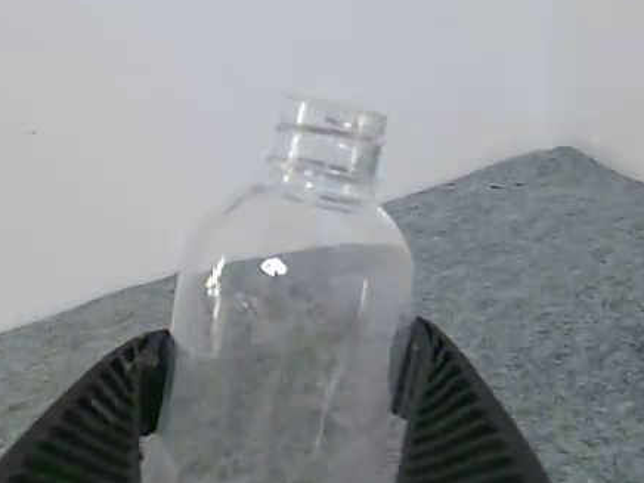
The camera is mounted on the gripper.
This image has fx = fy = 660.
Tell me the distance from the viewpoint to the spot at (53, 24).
41.7 centimeters
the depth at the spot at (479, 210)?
53.1 centimeters
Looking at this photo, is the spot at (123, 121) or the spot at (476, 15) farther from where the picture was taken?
the spot at (476, 15)
